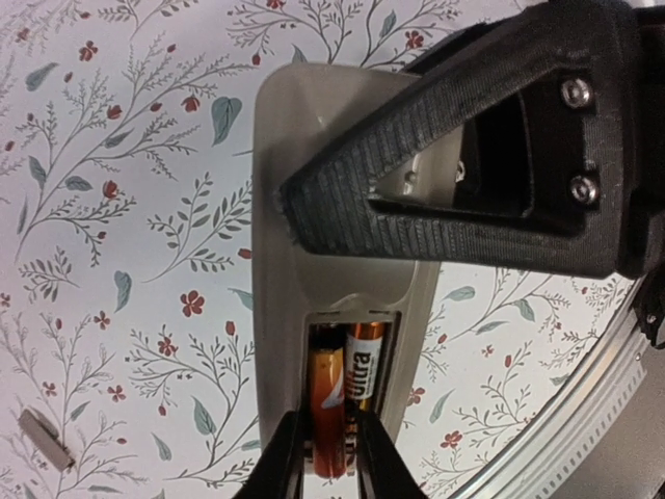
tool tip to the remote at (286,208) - 0.066 metres
